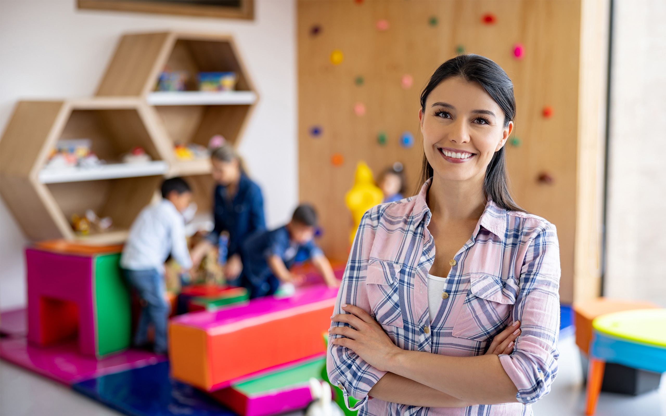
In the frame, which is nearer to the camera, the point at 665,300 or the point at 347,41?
the point at 665,300

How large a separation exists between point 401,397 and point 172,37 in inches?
151

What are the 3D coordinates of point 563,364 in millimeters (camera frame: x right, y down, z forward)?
(1233, 834, 3410)

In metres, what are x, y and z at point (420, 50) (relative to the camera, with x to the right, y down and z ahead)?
(0.67, -1.22, 4.91)

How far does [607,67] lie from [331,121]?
2.31 meters

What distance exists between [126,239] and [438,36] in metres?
2.69

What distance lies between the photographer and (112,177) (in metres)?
4.67

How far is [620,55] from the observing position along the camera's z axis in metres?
4.16

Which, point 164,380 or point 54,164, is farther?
point 54,164

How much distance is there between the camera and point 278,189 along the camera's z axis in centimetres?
587

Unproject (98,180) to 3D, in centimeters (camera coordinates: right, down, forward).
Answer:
(-175, -20, 477)

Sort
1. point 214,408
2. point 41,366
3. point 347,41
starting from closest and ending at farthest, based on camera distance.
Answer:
point 214,408, point 41,366, point 347,41

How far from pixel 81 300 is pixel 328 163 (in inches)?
109

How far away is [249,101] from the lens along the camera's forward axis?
16.6ft

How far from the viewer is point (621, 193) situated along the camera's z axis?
14.0ft

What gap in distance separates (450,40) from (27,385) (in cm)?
355

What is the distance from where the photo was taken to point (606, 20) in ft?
13.7

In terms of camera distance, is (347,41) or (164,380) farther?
(347,41)

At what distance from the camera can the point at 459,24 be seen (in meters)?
4.65

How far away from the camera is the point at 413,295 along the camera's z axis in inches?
48.5

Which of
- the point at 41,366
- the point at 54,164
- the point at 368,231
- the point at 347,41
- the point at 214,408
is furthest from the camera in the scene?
the point at 347,41

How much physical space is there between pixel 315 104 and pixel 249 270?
7.95 ft

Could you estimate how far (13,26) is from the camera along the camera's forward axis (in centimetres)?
421
